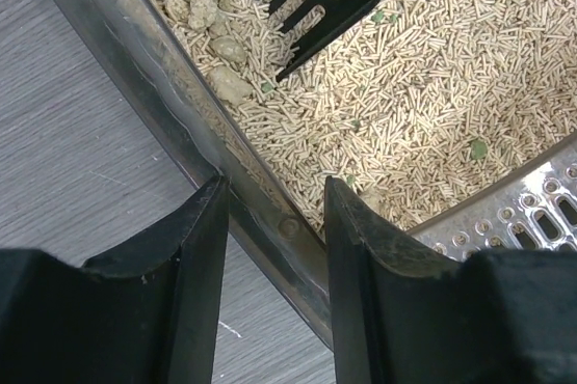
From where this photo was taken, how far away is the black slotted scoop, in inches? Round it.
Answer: Roughly 7 inches
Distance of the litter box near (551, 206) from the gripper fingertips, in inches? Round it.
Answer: Roughly 4 inches
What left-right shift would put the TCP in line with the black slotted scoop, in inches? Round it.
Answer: 1 inch right
